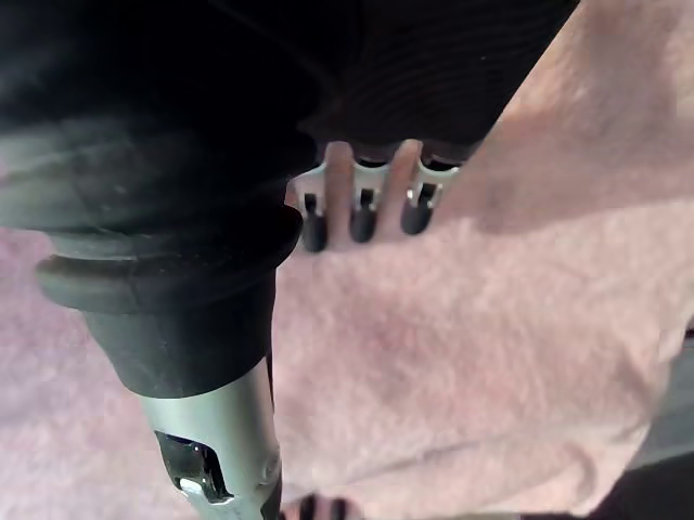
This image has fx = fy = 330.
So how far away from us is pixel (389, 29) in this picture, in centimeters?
approximately 6.3 cm
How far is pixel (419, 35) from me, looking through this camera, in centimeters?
approximately 6.4 cm
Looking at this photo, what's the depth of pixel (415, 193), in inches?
approximately 5.7 in
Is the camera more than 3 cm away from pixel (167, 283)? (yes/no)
yes
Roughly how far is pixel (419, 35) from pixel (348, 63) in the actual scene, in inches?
approximately 0.6 in
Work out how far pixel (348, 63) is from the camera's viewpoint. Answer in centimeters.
approximately 6.9 cm
